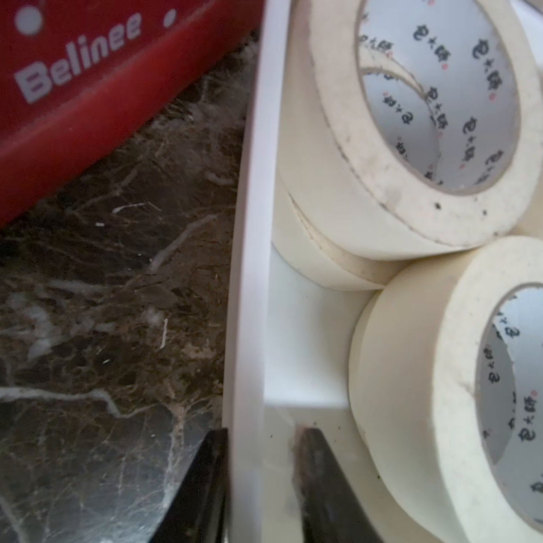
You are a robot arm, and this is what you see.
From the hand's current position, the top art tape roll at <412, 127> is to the right.
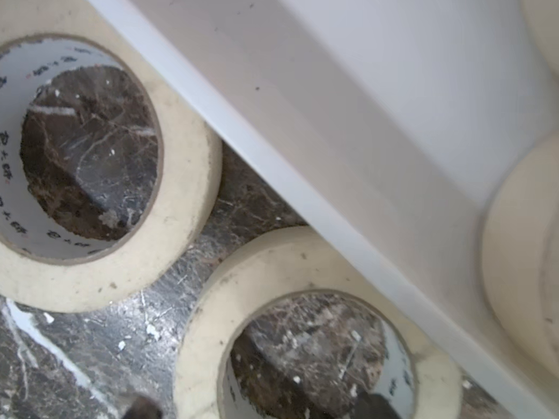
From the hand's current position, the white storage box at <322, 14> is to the right.
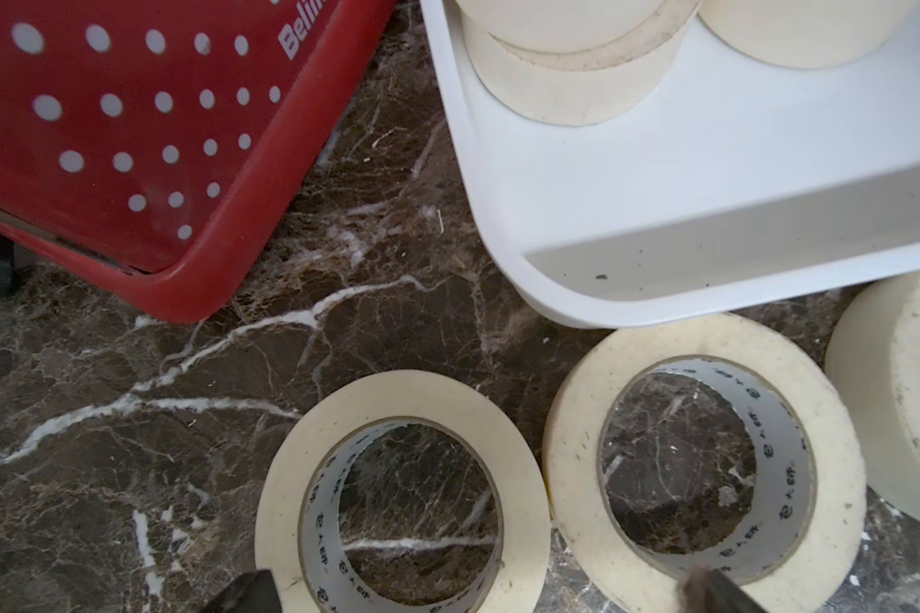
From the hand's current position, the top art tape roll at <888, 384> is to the right.
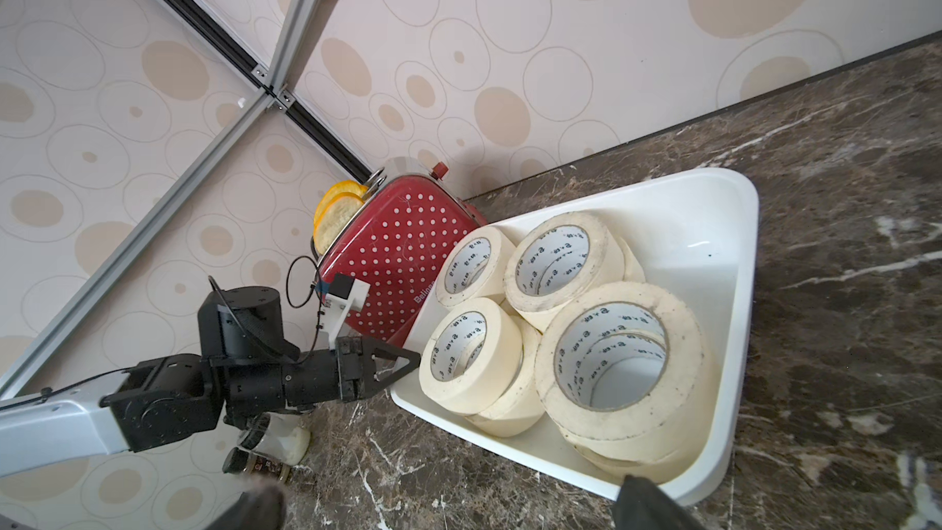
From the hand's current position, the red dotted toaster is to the left.
